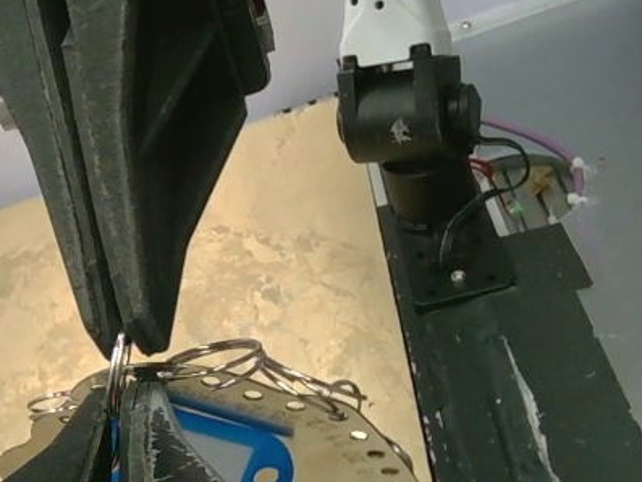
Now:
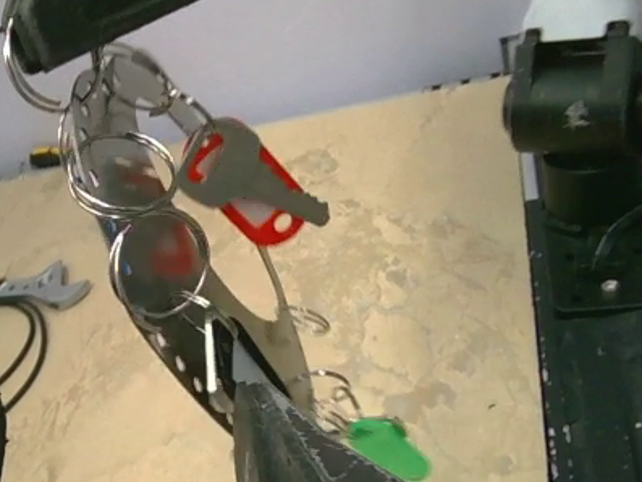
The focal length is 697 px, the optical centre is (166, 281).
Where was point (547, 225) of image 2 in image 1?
[398, 227]
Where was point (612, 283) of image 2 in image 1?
[459, 273]
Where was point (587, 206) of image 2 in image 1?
[428, 205]
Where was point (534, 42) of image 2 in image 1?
[352, 68]
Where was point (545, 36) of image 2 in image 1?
[361, 61]
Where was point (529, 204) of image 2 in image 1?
[381, 210]
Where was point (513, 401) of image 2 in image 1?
[389, 397]
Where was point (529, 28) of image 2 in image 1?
[346, 55]
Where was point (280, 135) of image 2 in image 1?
hidden
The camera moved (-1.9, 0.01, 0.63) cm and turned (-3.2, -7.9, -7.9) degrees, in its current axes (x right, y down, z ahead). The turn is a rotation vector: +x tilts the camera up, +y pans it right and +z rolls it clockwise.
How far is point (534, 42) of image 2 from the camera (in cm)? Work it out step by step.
In image 1: (352, 68)
Lens distortion: small
Corrected for the turn = (352, 68) rotated by (3.2, 7.9, 7.9) degrees = (497, 49)
Disparity in x = 497 − 534 = -37 px
Pixels from centre = 497 − 166 = 331 px
Depth = (focal length × move right − pixels from centre × move ahead) / disparity = (697 × (-1.9) − 331 × 0.63) / (-37) = (-1324.3 − 208.53) / (-37) = -1532.83 / (-37) = 41.4 cm
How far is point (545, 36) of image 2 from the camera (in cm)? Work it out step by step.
In image 1: (361, 61)
Lens distortion: small
Corrected for the turn = (361, 61) rotated by (3.2, 7.9, 7.9) degrees = (508, 42)
Disparity in x = 508 − 545 = -37 px
Pixels from centre = 508 − 166 = 342 px
Depth = (focal length × move right − pixels from centre × move ahead) / disparity = (697 × (-1.9) − 342 × 0.63) / (-37) = (-1324.3 − 215.46) / (-37) = -1539.76 / (-37) = 41.6 cm
